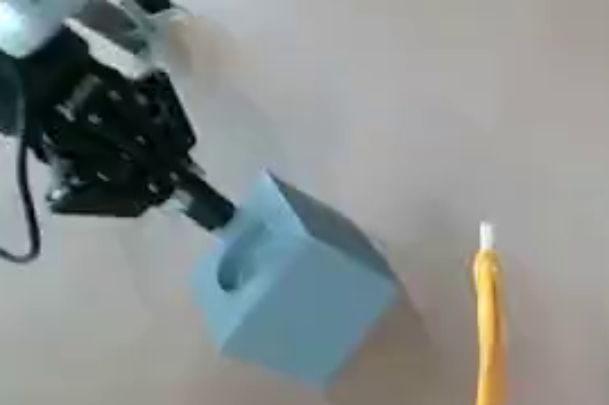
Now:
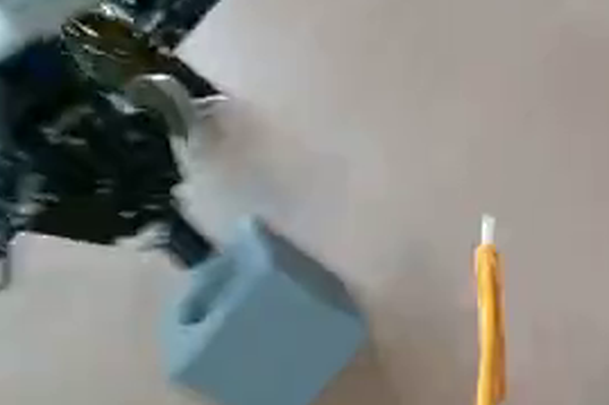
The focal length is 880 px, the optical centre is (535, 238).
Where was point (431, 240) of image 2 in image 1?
[448, 192]
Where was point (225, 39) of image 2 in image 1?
out of view
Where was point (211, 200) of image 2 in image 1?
hidden
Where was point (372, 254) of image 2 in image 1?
[385, 202]
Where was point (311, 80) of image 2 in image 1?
[280, 0]
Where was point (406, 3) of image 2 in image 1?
out of view
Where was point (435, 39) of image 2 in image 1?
out of view
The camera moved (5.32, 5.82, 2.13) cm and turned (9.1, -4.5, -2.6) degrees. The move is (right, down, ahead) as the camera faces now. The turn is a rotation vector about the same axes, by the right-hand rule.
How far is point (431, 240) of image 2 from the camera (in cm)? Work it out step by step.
In image 1: (448, 192)
Lens distortion: small
With the camera's turn undone = (448, 192) rotated by (-9.1, 4.5, 2.6) degrees = (516, 330)
Disparity in y = 330 - 240 = 90 px
Pixels from centre = 330 - 238 = 92 px
Depth = (focal length · move down - pixels from centre · move ahead) / disparity = (880 · 5.82 - 92 · 2.13) / 90 = (5121.6 - 195.96) / 90 = 4925.64 / 90 = 54.7 cm
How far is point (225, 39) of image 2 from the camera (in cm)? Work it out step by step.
In image 1: out of view, so can't triangulate
Depth by eye ≈ 132.2 cm
